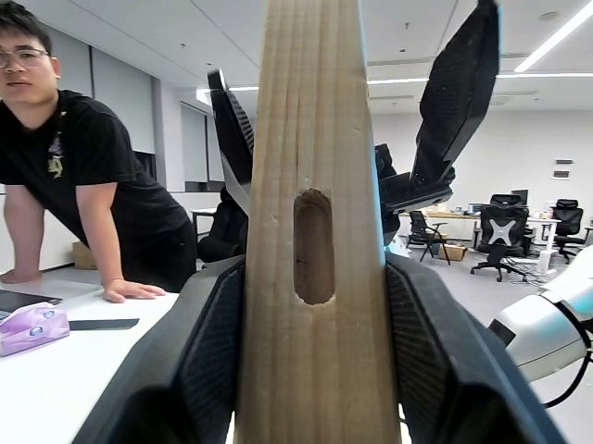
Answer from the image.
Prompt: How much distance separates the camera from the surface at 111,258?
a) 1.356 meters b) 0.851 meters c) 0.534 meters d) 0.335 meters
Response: b) 0.851 meters

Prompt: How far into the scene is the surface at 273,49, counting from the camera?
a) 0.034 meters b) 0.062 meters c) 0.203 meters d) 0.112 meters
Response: d) 0.112 meters

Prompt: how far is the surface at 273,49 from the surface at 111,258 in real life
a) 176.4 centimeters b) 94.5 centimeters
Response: b) 94.5 centimeters

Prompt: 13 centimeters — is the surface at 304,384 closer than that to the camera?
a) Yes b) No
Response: a) Yes

